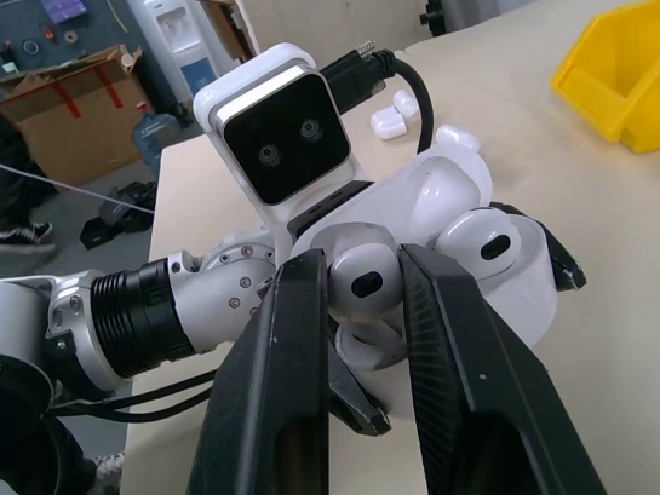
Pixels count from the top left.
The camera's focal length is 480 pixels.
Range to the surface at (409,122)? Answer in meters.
About 0.516 m.
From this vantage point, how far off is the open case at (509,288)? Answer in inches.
About 5.0 in.
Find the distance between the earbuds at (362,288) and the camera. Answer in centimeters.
About 10.0 cm.
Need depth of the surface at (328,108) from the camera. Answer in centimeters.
About 18.0 cm.
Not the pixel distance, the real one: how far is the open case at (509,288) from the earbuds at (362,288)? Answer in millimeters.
About 48 mm.
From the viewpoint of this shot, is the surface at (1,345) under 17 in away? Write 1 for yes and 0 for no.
1
